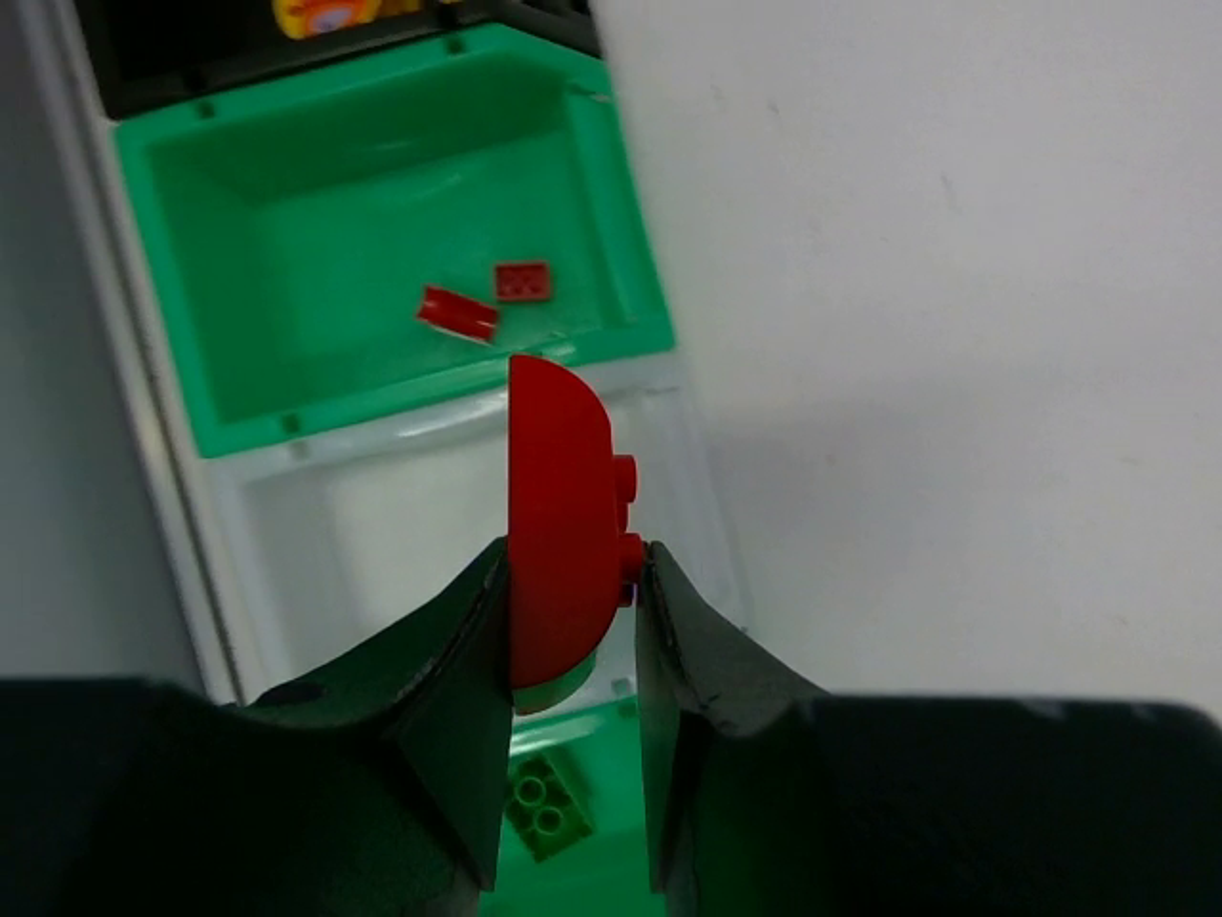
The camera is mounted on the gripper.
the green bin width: 12 cm.
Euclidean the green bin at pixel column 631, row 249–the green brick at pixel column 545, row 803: 24 cm.
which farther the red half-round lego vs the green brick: The green brick.
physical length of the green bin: 18 cm.
